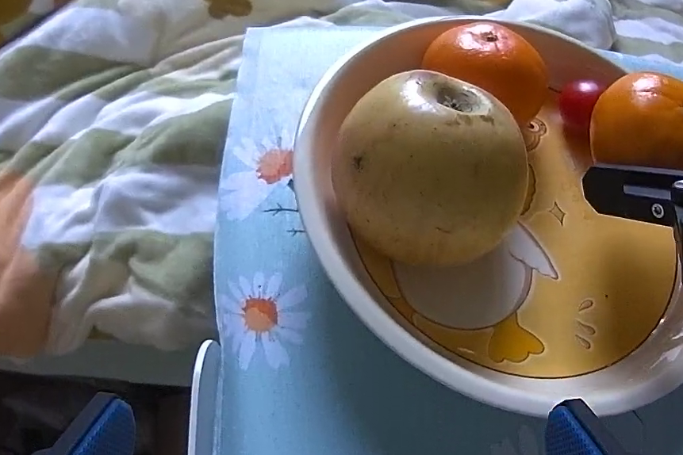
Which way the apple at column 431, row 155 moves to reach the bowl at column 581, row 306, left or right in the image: right.
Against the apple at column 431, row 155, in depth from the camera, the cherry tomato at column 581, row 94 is farther.
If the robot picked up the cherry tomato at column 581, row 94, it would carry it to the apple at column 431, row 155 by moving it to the left in the frame.
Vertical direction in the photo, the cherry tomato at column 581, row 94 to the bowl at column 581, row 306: down.
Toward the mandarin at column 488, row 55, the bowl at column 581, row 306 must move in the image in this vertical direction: up.
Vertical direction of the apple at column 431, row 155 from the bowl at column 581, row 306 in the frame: up
